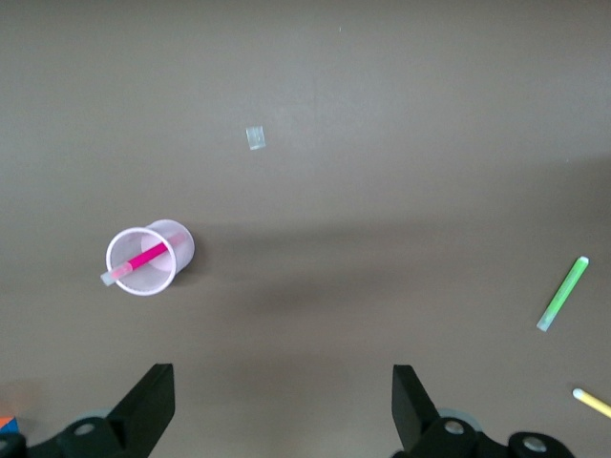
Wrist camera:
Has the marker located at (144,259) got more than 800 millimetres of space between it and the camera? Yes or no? No
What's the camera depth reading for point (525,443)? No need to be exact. 96 millimetres
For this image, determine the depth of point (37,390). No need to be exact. 618 millimetres
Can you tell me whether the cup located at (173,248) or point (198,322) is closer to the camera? The cup located at (173,248)
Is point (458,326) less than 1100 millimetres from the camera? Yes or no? Yes
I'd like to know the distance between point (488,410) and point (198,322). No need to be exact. 513 millimetres
